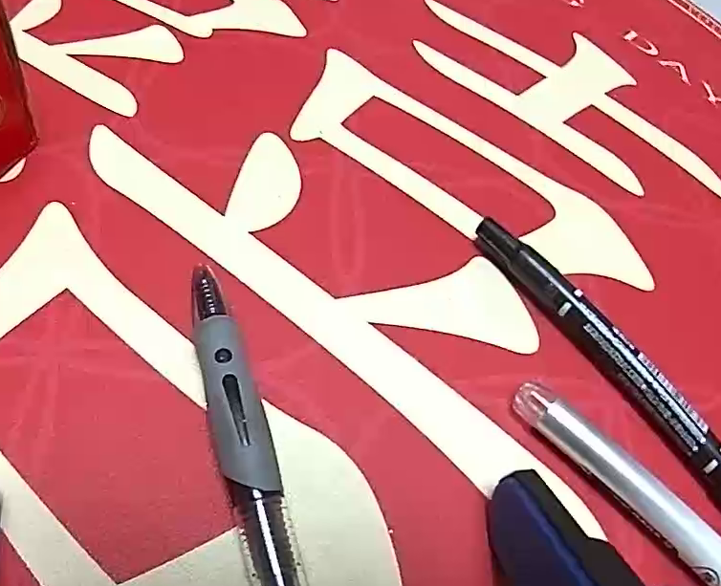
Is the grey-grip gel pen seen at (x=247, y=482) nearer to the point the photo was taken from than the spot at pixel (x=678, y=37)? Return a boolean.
True

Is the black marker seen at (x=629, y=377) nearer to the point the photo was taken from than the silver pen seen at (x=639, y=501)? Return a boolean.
False

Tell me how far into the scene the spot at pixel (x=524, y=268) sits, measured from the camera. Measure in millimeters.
Roughly 152 millimeters.

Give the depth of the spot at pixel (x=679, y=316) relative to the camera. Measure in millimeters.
Roughly 161 millimeters.

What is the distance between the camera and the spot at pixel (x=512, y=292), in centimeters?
Roughly 15.4 centimeters.

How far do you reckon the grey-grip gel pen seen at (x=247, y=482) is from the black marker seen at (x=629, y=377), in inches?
Roughly 3.9 inches.

